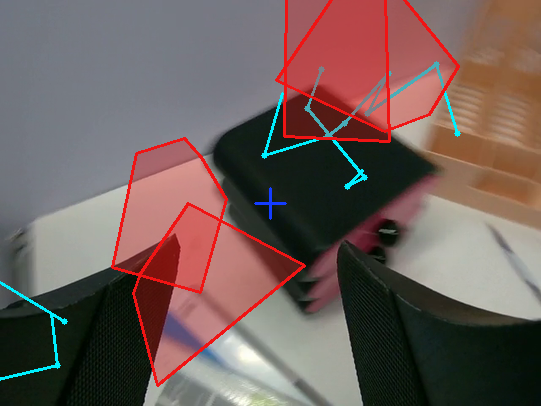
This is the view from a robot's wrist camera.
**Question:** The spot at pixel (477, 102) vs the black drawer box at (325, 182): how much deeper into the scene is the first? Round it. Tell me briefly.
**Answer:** Around 32 cm, I think.

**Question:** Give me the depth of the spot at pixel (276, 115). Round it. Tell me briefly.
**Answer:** 40 cm.

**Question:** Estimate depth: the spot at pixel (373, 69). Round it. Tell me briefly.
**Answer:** Its depth is about 65 cm.

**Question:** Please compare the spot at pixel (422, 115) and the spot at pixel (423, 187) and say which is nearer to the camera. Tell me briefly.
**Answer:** That's the spot at pixel (423, 187).

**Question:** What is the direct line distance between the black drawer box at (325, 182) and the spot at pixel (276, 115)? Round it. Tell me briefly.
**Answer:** roughly 11 cm

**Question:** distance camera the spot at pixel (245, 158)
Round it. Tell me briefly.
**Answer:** About 36 cm from the camera.

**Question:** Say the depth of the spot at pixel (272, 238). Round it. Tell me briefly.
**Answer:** The spot at pixel (272, 238) sits about 34 cm away.

